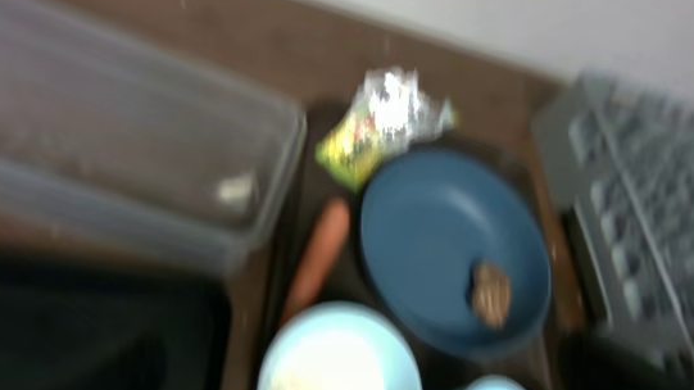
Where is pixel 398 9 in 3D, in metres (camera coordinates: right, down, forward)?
(0.073, -0.262, 0.588)

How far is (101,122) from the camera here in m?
0.383

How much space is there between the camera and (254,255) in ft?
1.199

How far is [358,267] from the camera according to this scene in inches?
15.48

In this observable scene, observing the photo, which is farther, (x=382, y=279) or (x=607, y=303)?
(x=607, y=303)

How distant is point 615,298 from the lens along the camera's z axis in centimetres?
42.4

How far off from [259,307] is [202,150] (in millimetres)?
156

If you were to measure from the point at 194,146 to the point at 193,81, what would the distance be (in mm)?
77

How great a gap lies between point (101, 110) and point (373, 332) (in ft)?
0.995

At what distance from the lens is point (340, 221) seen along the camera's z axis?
37.8 cm

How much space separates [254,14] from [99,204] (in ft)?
1.156

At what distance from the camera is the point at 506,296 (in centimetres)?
39.8

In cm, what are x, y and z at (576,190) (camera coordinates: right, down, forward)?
(28.2, -0.6, 49.6)

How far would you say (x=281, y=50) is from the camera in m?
0.507

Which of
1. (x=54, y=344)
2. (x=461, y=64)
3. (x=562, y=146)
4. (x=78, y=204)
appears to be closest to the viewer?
(x=78, y=204)

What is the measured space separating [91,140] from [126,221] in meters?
0.144

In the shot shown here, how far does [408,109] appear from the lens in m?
0.450

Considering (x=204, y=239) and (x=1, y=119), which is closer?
(x=204, y=239)

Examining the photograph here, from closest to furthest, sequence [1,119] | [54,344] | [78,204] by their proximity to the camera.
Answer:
1. [78,204]
2. [54,344]
3. [1,119]

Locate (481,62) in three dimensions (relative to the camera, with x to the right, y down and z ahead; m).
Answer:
(0.208, -0.205, 0.634)

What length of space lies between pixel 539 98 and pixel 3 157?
2.164ft

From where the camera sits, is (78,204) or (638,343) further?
(638,343)

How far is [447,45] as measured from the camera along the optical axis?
0.625 metres
